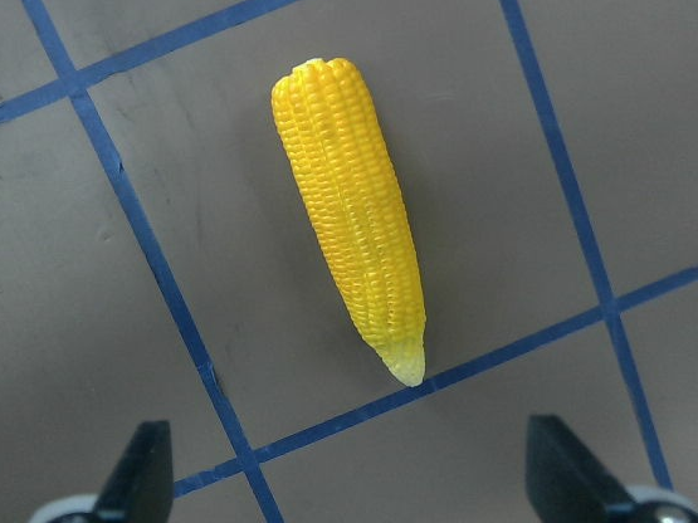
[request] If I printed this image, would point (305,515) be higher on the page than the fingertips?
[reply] nope
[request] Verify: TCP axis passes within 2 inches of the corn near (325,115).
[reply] nope
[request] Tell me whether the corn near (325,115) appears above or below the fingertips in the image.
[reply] above
